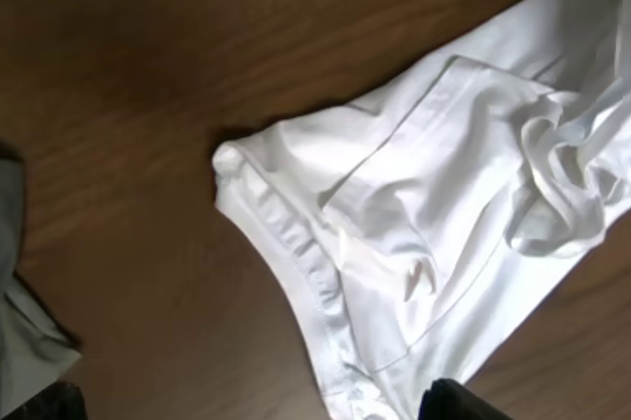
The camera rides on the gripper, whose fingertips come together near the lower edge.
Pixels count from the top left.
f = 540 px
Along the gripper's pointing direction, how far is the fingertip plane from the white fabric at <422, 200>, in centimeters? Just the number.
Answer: 28.6
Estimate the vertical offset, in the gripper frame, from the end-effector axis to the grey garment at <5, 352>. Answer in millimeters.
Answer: down 167
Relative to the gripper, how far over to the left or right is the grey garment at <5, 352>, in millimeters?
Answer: left 166
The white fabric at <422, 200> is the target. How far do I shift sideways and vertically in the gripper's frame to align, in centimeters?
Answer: right 12.2; down 8.8
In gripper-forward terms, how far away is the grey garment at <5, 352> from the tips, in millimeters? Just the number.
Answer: 212
